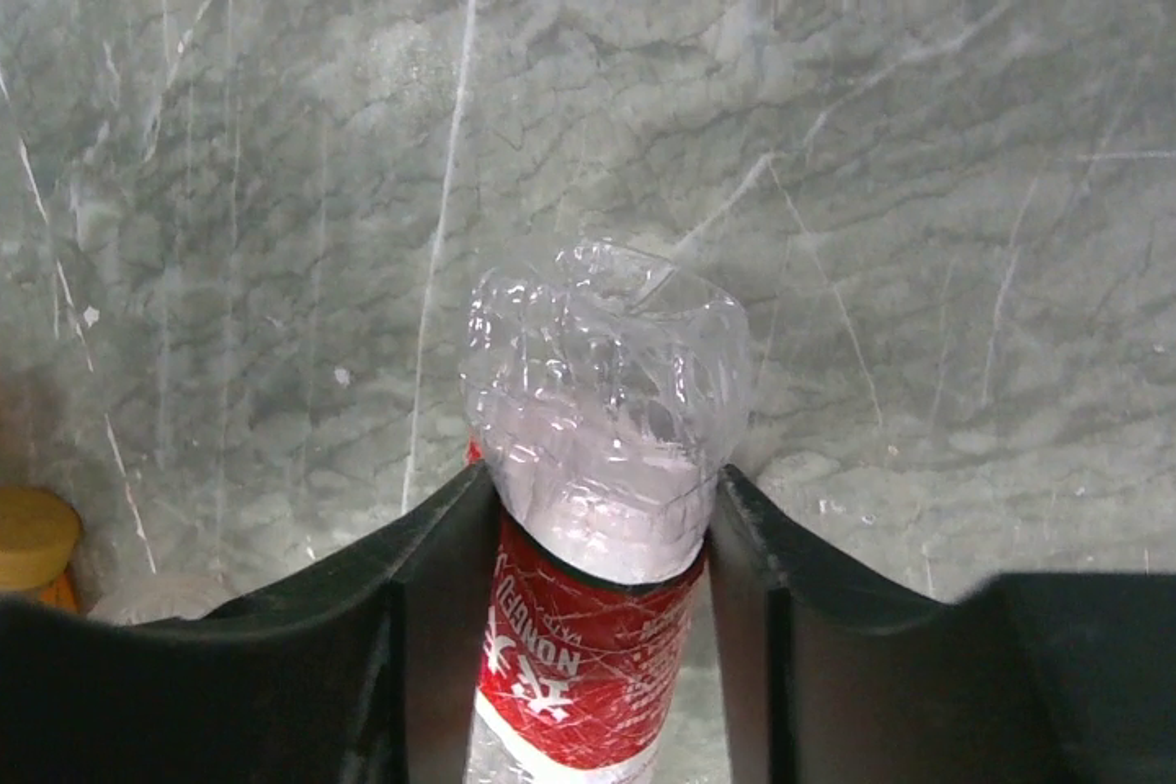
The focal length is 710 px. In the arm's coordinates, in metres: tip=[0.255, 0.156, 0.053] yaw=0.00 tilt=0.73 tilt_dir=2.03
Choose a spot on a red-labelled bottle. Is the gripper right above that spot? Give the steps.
Red-labelled bottle: at (608, 392)
Going straight down, the gripper lands at: (608, 477)
Gap right in the picture ≈ -0.003 m
Gap up in the picture ≈ 0.017 m
Picture right, in the arm's axes = (cos(yaw), sin(yaw)) = (cos(0.00), sin(0.00)) = (1.000, 0.000)
Picture up, in the arm's axes = (-sin(yaw), cos(yaw)) = (0.000, 1.000)
Move = gap right × picture right + gap up × picture up = -0.003 × (1.000, 0.000) + 0.017 × (0.000, 1.000) = (-0.003, 0.017) m
New position = tip + move = (0.255, 0.156) + (-0.003, 0.017) = (0.252, 0.173) m
Distance to move = √((-0.003)² + 0.017²) = 0.017 m
Lined up (within 0.02 m)? 0.017 < 0.02, so yes
